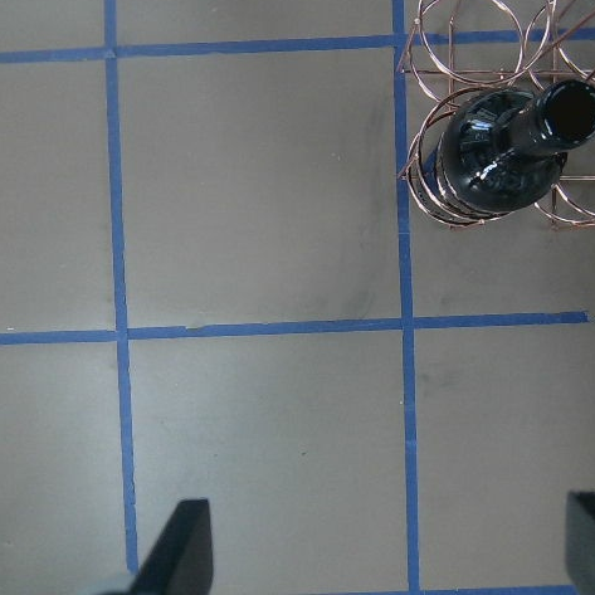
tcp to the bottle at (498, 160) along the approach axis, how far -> Roughly 0.163m.
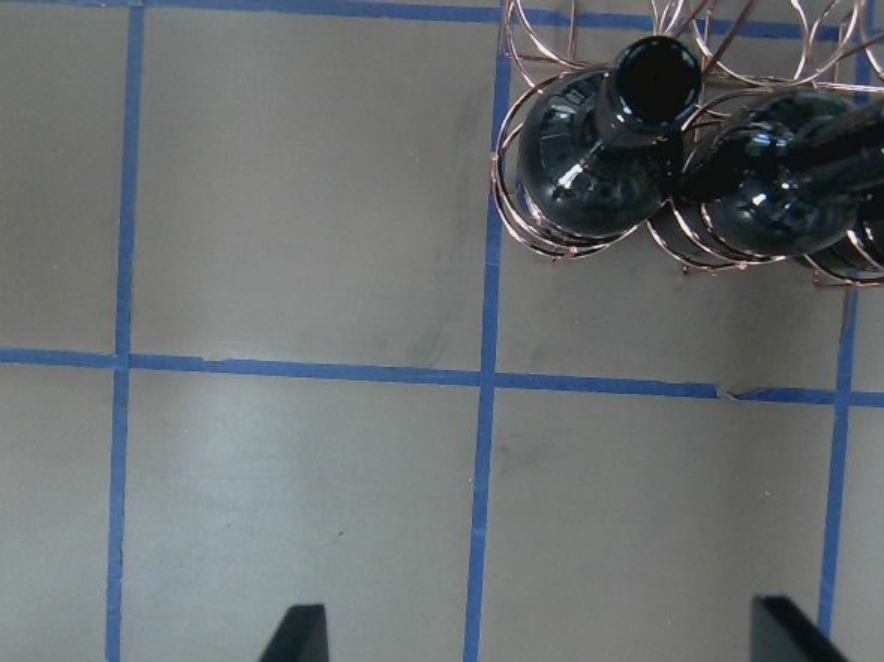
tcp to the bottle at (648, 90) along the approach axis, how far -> Roughly 0.057m.
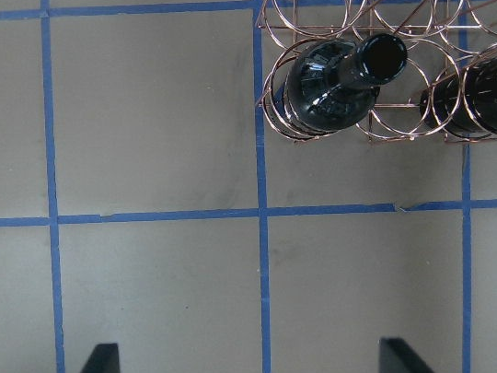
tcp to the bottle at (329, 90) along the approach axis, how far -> Roughly 0.161m.
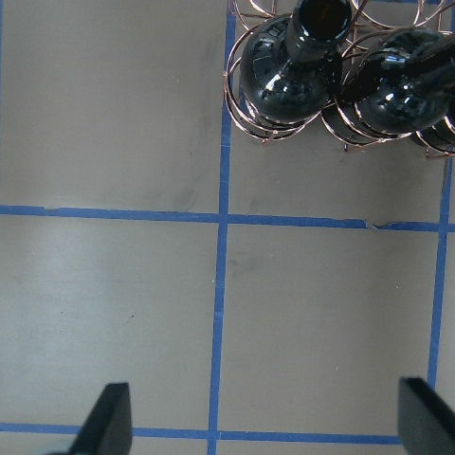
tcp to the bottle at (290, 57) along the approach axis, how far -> Roughly 0.113m.
